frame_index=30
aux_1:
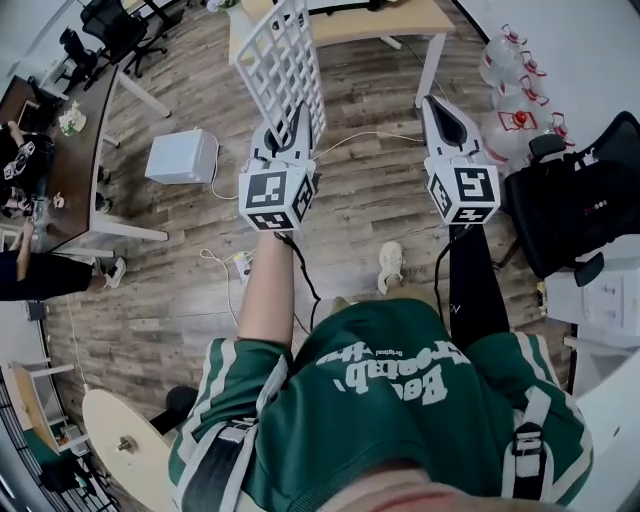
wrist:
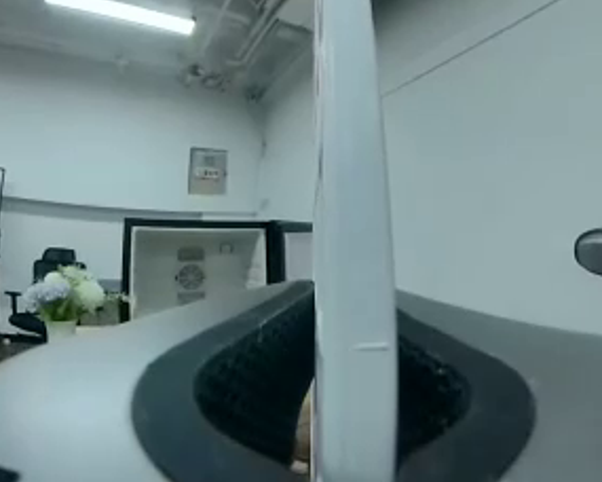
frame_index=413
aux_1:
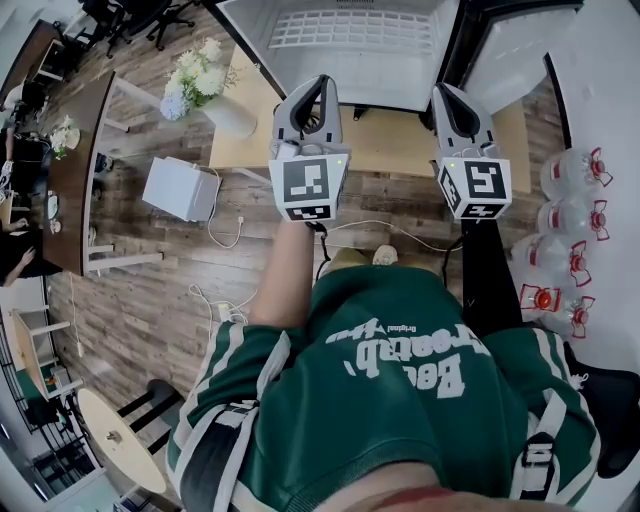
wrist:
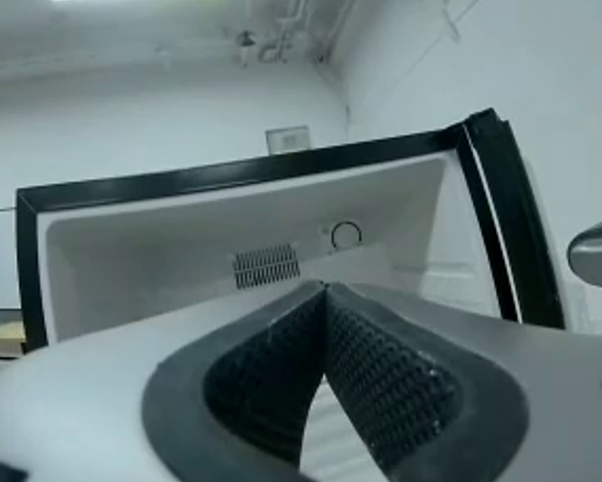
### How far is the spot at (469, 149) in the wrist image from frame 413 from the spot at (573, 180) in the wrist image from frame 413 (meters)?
Close to 1.45m.

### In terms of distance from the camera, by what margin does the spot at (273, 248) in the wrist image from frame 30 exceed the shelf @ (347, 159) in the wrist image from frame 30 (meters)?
0.89m behind.

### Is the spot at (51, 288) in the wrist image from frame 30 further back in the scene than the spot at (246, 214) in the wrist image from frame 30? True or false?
false

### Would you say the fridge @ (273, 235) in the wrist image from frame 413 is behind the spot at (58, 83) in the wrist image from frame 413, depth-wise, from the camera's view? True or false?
false

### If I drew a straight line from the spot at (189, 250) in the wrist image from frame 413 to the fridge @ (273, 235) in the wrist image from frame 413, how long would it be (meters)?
Somewhere around 0.12m.

